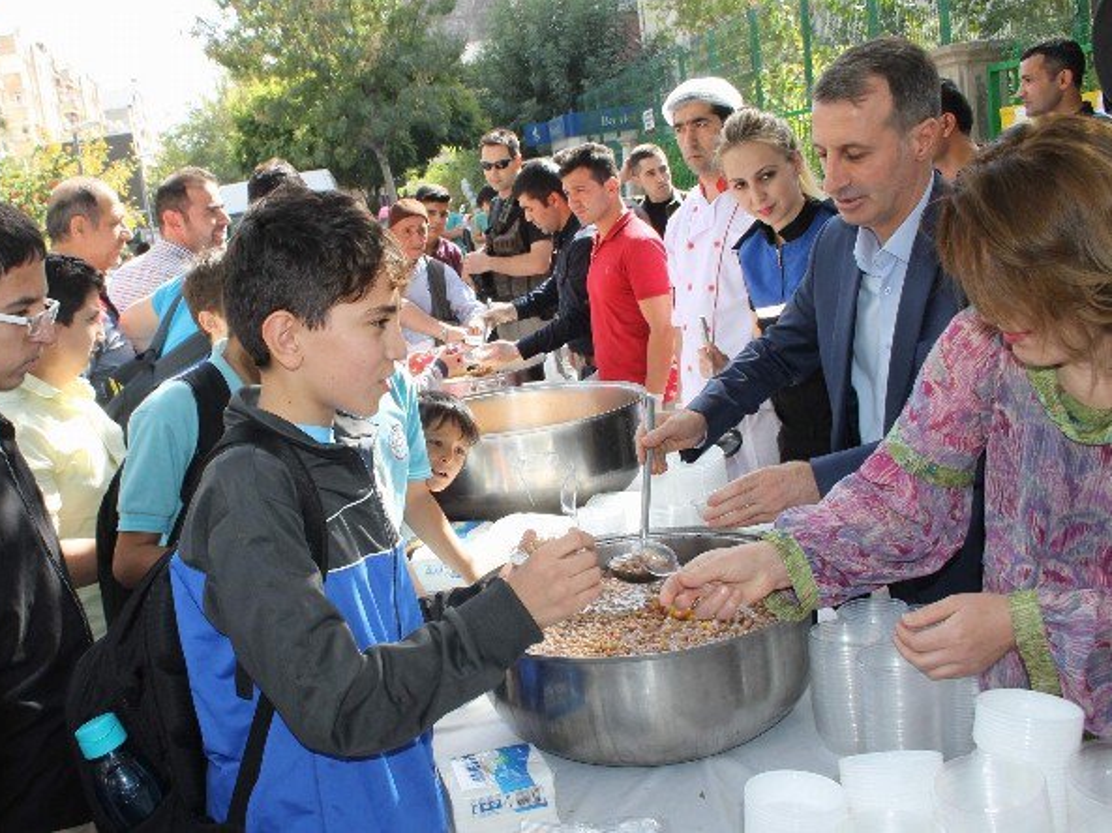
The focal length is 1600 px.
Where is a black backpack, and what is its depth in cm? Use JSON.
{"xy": [205, 443], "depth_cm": 258.9}
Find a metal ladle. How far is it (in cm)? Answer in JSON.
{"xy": [644, 545], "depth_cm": 246.6}
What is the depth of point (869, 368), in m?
2.784
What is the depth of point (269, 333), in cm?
206.7
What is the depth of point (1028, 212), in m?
1.896
